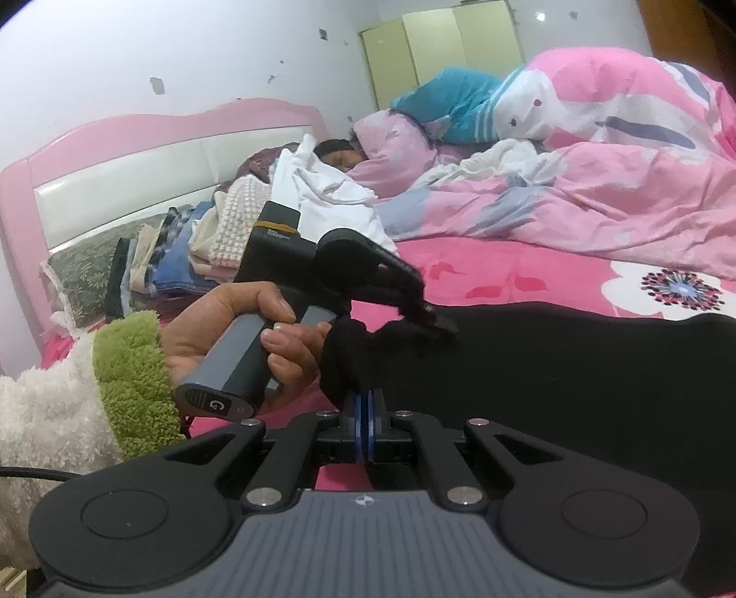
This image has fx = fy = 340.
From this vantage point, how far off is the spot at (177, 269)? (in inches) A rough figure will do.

21

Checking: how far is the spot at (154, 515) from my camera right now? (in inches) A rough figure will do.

2

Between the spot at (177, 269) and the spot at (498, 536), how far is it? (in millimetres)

608

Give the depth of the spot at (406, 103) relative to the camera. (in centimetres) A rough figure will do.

90

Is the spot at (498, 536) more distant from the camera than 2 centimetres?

Yes

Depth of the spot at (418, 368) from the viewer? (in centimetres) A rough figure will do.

29

